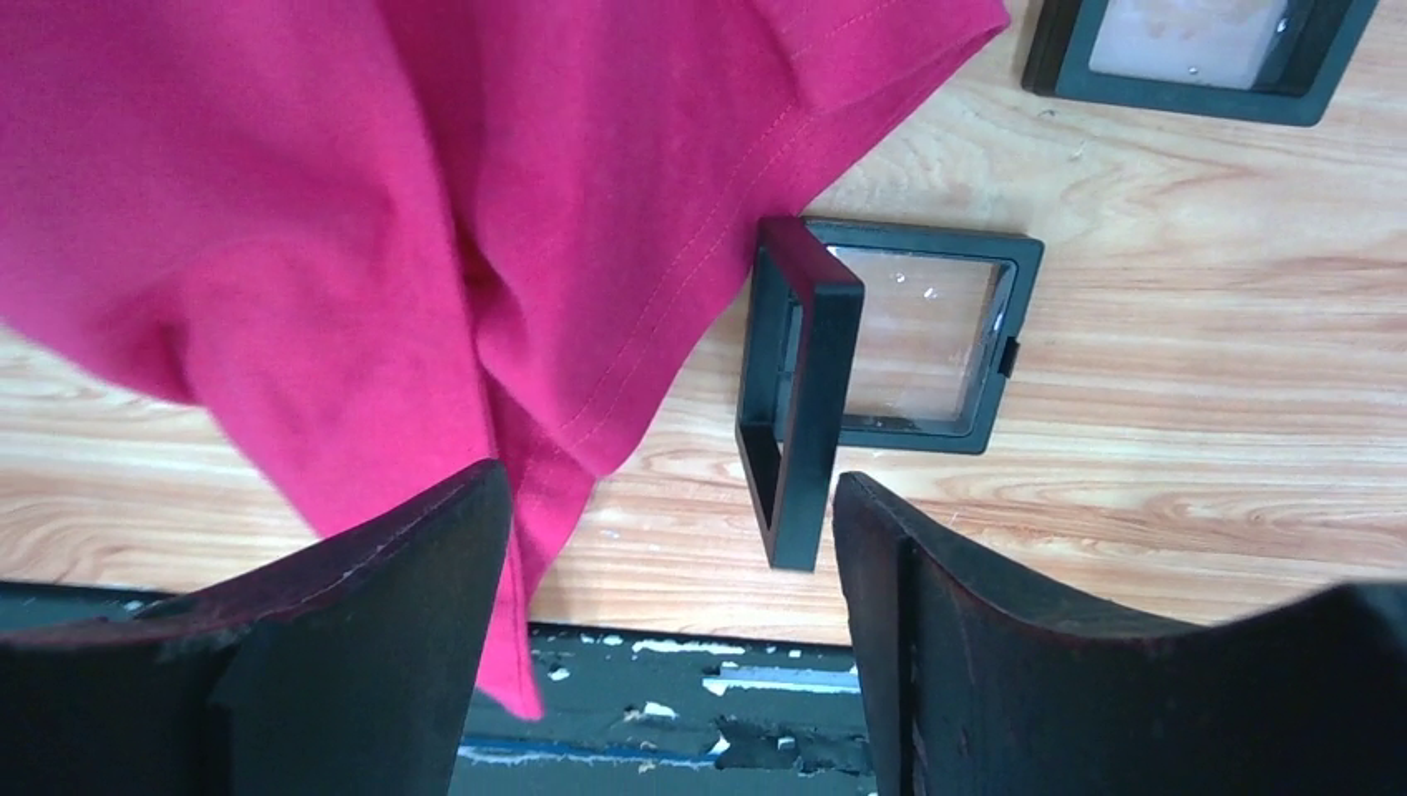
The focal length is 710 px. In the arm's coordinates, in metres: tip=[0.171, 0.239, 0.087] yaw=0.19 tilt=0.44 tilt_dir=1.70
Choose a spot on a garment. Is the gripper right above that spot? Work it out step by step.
Garment: at (379, 219)
Going straight down, the gripper lands at: (671, 383)
Error right in the image ≈ -0.069 m
Error up in the image ≈ 0.046 m
Image right, in the arm's axes = (cos(yaw), sin(yaw)) = (cos(0.19), sin(0.19)) = (0.982, 0.189)
Image up, in the arm's axes = (-sin(yaw), cos(yaw)) = (-0.189, 0.982)
Move = error right × image right + error up × image up = -0.069 × (0.982, 0.189) + 0.046 × (-0.189, 0.982) = (-0.076, 0.032) m
Target = tip + move = (0.171, 0.239) + (-0.076, 0.032) = (0.095, 0.271) m
Length of the move = √((-0.076)² + 0.032²) = 0.082 m
Lined up (within 0.02 m)? 0.082 ≥ 0.02, so no
